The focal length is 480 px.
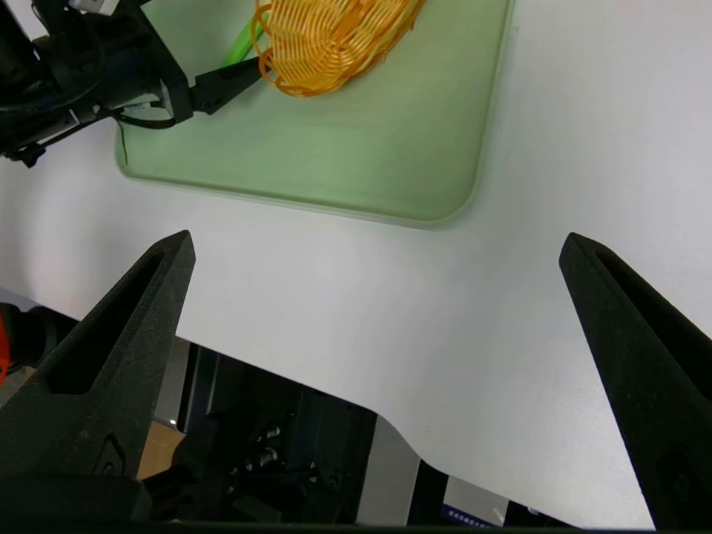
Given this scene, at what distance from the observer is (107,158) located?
515mm

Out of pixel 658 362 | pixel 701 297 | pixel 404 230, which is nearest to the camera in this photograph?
pixel 658 362

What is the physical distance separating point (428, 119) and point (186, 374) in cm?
41.9

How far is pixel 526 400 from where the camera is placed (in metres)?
0.314

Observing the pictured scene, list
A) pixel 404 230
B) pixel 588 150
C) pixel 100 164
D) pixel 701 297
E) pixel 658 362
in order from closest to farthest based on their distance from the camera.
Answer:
pixel 658 362 < pixel 701 297 < pixel 588 150 < pixel 404 230 < pixel 100 164

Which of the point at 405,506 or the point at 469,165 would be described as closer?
the point at 469,165

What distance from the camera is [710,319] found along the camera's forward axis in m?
0.272

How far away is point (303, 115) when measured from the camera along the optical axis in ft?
1.299

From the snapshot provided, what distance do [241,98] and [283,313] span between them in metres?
0.196

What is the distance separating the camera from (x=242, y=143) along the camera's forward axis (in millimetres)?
425

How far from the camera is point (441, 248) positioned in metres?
0.342

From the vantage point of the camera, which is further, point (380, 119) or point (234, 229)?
point (234, 229)

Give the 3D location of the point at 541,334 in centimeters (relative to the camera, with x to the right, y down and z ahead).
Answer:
(11.7, 4.3, 31.1)

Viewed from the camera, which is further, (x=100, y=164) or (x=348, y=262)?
(x=100, y=164)

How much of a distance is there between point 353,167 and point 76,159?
14.38 inches

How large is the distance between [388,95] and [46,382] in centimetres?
33.3

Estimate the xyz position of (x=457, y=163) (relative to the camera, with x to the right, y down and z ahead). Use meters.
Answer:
(0.070, -0.072, 0.338)

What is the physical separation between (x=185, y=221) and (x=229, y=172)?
0.070 metres

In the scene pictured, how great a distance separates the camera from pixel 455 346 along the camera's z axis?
1.102 ft

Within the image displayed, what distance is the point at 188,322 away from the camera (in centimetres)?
45.3

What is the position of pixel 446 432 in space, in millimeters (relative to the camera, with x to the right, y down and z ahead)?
(63, 115, 336)

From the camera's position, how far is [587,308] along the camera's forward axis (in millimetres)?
108

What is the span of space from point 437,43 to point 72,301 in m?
0.474
